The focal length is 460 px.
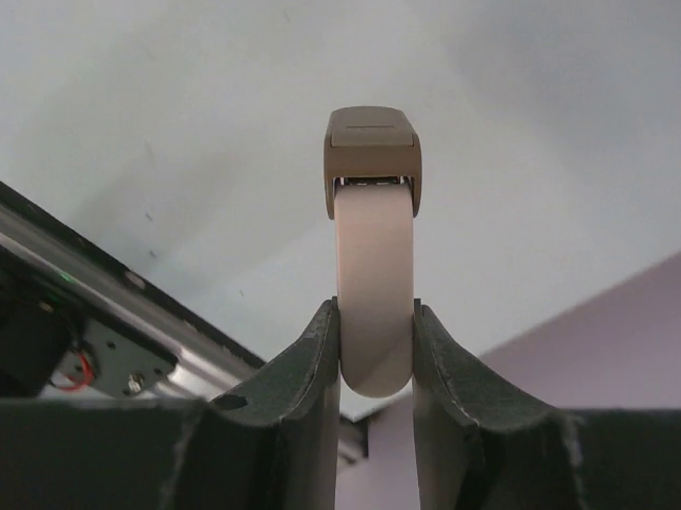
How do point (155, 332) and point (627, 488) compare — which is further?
point (155, 332)

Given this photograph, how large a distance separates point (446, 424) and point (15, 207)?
1.081 feet

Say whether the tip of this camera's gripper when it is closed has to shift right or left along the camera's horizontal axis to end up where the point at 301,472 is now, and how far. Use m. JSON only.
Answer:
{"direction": "left", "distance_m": 0.018}

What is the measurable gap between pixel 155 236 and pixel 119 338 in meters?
0.099

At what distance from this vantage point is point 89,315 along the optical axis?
0.334m

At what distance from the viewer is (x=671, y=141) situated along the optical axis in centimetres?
26.1

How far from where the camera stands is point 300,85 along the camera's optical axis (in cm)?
24.6

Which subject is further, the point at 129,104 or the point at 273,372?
the point at 129,104

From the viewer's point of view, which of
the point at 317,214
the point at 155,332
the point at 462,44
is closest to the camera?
the point at 462,44

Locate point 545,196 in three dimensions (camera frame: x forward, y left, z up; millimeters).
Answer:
(285, -132, 38)

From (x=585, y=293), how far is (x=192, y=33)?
314 millimetres

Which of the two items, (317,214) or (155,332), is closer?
(317,214)

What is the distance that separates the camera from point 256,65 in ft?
0.788

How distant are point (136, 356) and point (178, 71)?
0.731ft

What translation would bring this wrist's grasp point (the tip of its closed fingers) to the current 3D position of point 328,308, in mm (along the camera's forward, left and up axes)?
(-21, 16, 2)

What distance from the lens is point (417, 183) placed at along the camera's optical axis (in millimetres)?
130

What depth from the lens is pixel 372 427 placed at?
481 mm

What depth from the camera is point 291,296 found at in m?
0.337

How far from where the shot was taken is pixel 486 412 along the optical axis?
6.3 cm

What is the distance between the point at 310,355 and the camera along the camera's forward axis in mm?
95

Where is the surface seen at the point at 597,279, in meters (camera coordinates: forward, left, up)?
(0.328, -0.194, -0.019)

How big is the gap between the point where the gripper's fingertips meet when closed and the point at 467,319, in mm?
225

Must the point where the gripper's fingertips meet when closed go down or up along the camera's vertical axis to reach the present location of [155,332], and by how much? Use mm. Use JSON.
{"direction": "down", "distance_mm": 41}

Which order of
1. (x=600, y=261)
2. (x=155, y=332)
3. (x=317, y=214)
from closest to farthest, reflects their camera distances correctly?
(x=317, y=214)
(x=600, y=261)
(x=155, y=332)

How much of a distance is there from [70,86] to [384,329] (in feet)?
0.721

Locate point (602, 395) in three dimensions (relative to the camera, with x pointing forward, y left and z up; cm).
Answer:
(34.6, -20.9, -11.3)

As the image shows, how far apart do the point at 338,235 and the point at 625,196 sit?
0.810ft
